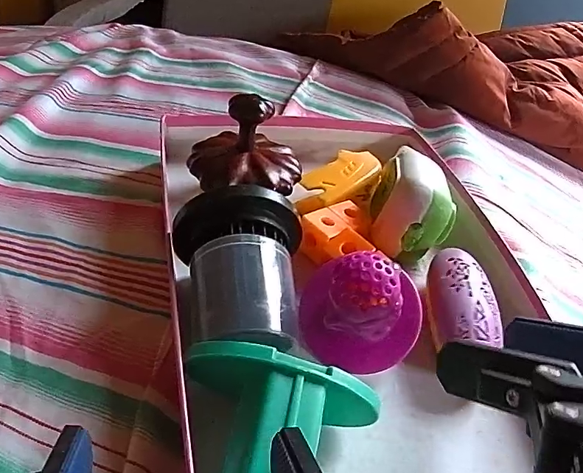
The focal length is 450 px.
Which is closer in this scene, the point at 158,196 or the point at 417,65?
the point at 158,196

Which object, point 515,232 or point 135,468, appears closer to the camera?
point 135,468

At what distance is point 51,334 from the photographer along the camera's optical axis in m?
0.182

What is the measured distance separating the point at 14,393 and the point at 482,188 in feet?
1.132

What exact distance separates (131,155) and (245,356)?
0.205 metres

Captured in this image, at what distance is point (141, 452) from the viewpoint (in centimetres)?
14.5

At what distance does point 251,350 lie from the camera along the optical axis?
14.9 cm

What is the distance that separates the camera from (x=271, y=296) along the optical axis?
0.556 ft

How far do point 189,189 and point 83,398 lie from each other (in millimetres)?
144

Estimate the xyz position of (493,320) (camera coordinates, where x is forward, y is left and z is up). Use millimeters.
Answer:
(206, -101, -36)

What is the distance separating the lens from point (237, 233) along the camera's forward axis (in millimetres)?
183

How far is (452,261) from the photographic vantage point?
0.752 ft

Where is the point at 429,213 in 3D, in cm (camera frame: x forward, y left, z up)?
(22.9, -7.2, 1.4)

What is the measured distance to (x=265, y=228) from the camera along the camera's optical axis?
0.618ft

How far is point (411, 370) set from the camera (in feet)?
0.671

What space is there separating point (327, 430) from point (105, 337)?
0.107 metres

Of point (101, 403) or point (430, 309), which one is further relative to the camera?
point (430, 309)

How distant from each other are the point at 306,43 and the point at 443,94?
0.556 feet

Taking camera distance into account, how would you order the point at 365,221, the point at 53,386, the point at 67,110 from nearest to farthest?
the point at 53,386, the point at 365,221, the point at 67,110

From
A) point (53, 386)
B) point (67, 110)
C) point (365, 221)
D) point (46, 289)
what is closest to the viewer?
point (53, 386)

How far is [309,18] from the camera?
941mm

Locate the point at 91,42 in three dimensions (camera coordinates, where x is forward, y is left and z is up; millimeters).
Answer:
(456, 213, 235)

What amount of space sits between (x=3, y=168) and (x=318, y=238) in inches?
8.71
